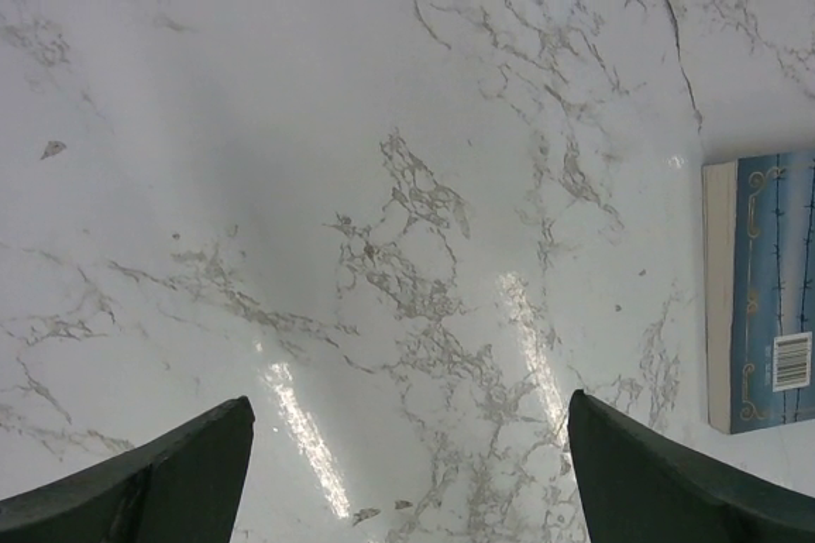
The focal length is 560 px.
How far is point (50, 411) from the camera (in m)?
0.26
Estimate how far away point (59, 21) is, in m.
0.23
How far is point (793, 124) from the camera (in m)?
0.29
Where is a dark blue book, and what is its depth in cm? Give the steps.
Pixel: (780, 222)
Endpoints: (780, 154), (780, 423)
Span in pixels = 423 - 154 = 269 px
Actual span ≈ 14.3 cm
Depth = focal length · actual span / span in pixels = 560 · 14.3 / 269 = 29.8 cm
